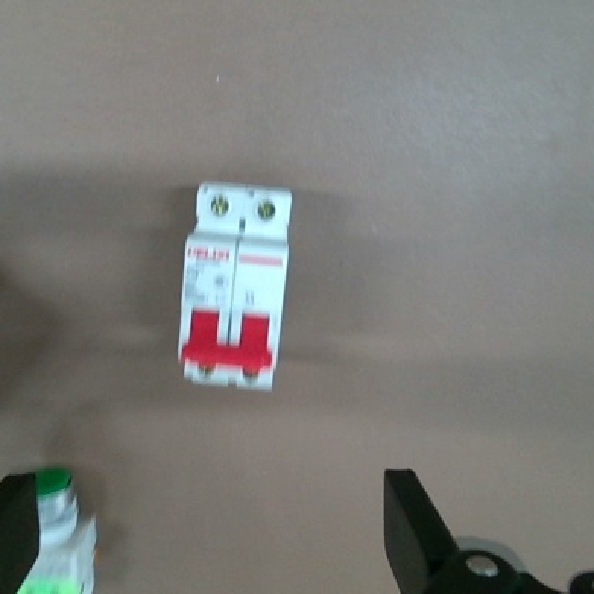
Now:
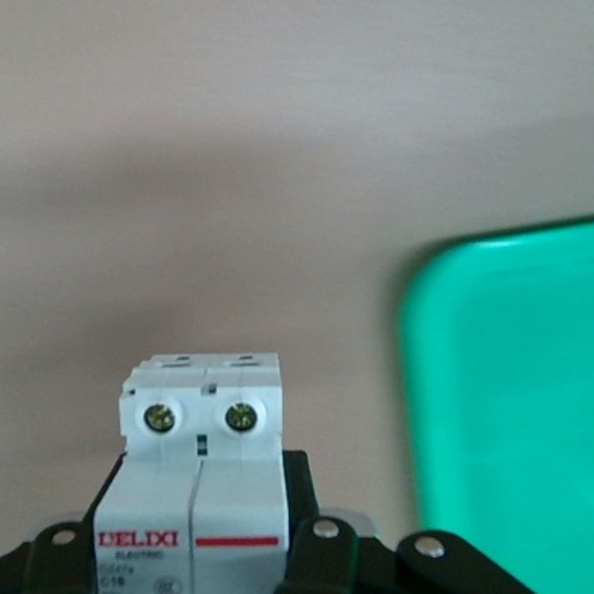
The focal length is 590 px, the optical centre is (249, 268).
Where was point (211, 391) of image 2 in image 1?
moved
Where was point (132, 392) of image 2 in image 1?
moved
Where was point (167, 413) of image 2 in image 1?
moved
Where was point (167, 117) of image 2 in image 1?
out of view
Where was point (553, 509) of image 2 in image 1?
out of view
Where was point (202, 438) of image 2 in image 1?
moved
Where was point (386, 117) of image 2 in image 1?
out of view
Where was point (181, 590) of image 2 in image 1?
moved
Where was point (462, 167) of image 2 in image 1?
out of view
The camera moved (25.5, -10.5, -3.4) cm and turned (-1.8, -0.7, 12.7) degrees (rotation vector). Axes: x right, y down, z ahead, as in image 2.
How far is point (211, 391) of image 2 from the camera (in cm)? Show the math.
Match in image 1: it moved, so can't triangulate
Estimated depth ≈ 13.2 cm
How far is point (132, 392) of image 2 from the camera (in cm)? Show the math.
Match in image 1: it moved, so can't triangulate
Estimated depth ≈ 13.2 cm
